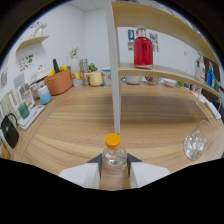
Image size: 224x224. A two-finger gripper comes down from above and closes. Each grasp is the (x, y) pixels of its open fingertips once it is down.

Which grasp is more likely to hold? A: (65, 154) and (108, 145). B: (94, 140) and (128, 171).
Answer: B

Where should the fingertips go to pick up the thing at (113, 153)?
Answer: [[90, 154], [138, 151]]

